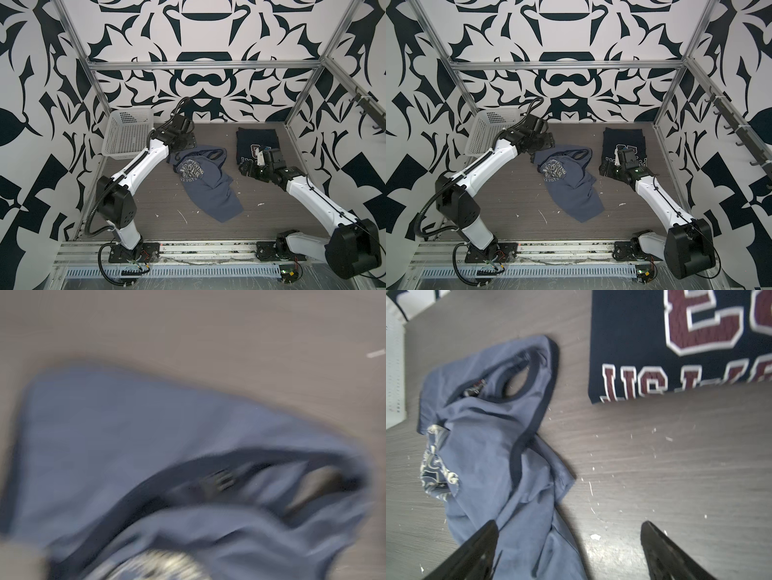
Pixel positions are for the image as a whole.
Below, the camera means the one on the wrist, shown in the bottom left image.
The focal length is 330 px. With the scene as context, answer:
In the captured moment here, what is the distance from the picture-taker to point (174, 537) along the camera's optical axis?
251 mm

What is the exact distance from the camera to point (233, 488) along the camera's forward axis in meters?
0.31

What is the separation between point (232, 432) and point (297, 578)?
0.14 m

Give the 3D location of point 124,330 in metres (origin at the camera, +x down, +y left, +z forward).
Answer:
(-0.088, 0.063, 0.322)

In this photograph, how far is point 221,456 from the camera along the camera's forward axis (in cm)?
31.6

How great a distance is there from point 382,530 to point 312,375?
6.97 inches

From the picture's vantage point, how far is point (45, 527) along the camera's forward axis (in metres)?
0.26

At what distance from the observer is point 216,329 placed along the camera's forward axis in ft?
1.15

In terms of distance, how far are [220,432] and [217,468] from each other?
0.116 feet

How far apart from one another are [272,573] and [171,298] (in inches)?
10.12

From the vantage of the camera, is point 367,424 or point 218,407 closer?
point 218,407

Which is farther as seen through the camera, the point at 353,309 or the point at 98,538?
the point at 353,309

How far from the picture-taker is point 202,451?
0.32 m

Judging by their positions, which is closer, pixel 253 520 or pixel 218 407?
pixel 253 520

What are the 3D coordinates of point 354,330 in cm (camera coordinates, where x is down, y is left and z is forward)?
(-11.3, -19.2, 40.4)

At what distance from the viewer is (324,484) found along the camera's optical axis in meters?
0.34

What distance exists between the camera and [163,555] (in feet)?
0.79
